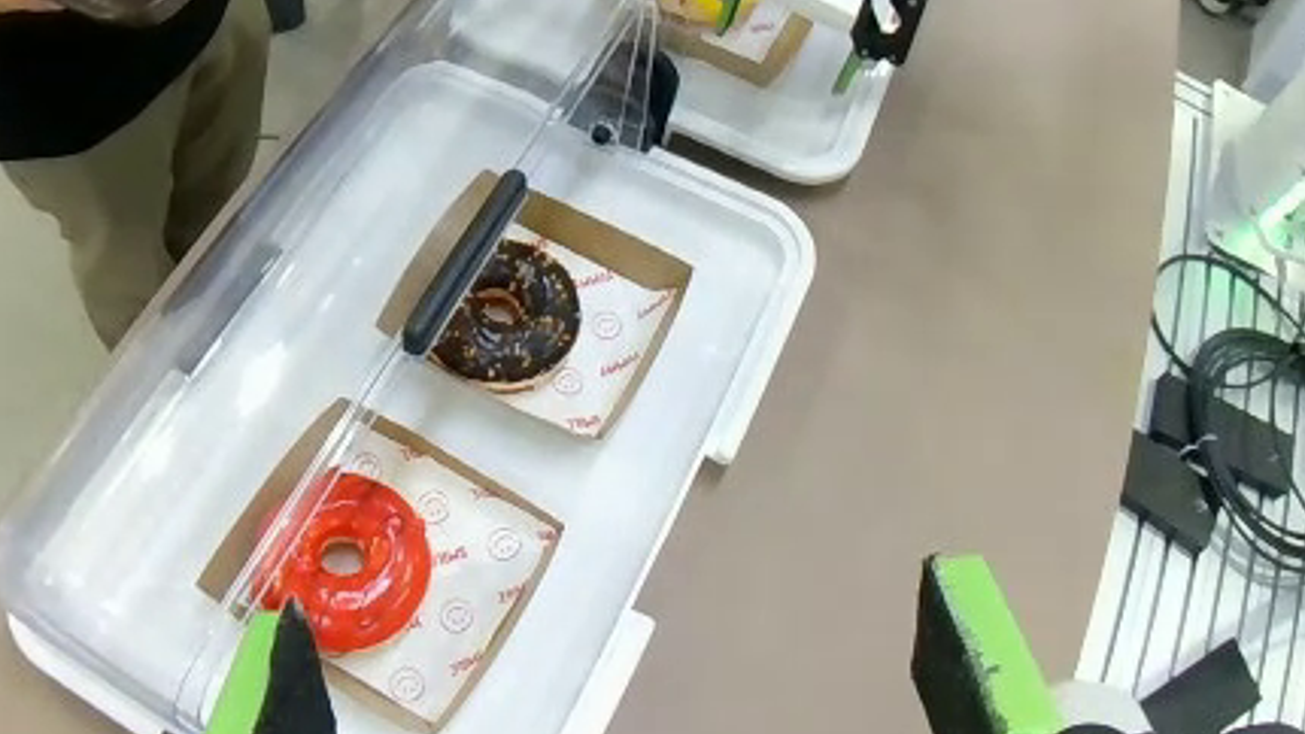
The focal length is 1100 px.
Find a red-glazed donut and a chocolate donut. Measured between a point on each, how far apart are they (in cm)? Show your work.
Red-glazed donut: at (356, 611), depth ≈ 53.9 cm
Chocolate donut: at (511, 332), depth ≈ 66.0 cm
Offset across the image ≈ 15.9 cm
Depth offset = 66.0 - 53.9 = 12.1 cm
Distance = √(offset across the image² + depth offset²) = √(15.9² + 12.1²) = 20.0 cm
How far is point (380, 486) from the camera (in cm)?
58.1
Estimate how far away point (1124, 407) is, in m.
0.715
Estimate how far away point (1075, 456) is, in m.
0.685
